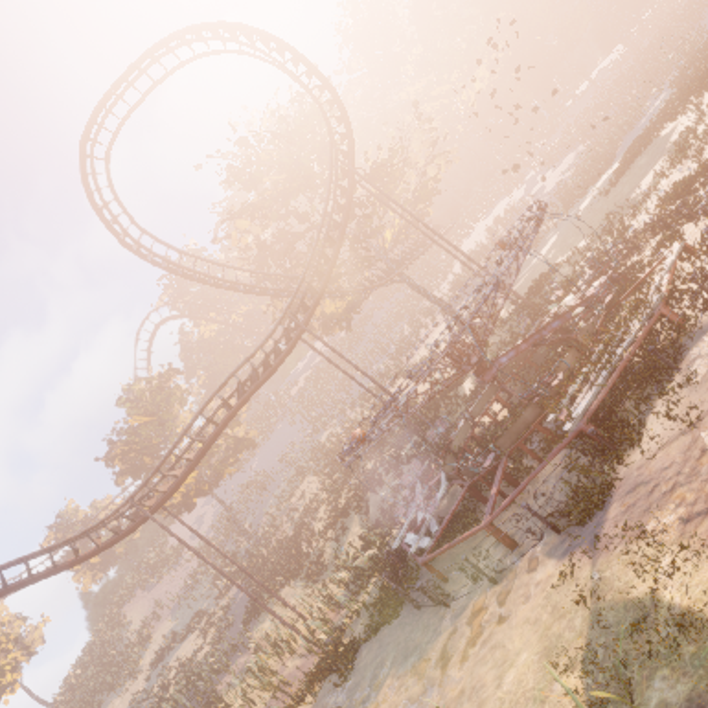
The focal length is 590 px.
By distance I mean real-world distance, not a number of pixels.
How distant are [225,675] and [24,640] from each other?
3558cm

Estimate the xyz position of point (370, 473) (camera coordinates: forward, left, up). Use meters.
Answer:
(33.06, -0.96, -6.76)

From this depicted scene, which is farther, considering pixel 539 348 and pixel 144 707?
pixel 144 707

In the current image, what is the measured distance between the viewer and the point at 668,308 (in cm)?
1270

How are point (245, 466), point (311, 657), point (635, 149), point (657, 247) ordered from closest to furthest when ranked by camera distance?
point (657, 247) < point (311, 657) < point (635, 149) < point (245, 466)

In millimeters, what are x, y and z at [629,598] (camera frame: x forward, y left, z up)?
(8156, -3885, -3444)

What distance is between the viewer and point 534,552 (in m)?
12.1

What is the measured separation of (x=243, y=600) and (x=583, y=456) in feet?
109

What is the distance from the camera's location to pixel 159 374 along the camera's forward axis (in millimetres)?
44641

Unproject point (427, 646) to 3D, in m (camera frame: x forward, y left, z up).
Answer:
(13.68, -1.74, -6.88)

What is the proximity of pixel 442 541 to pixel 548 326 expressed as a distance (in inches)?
298

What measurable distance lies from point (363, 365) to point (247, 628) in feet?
114

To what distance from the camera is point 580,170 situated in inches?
1789

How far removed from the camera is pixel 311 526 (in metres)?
39.4

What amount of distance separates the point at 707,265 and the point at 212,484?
36428mm

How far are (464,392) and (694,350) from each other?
1868 cm

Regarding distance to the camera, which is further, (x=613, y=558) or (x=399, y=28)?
(x=399, y=28)

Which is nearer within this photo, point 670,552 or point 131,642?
point 670,552

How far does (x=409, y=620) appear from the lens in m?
16.0

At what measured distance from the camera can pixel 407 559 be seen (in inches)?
787

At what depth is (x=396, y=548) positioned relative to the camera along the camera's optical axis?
20.2 meters

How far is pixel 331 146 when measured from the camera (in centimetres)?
2804

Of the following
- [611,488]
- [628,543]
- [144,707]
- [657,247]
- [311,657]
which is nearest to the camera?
[628,543]
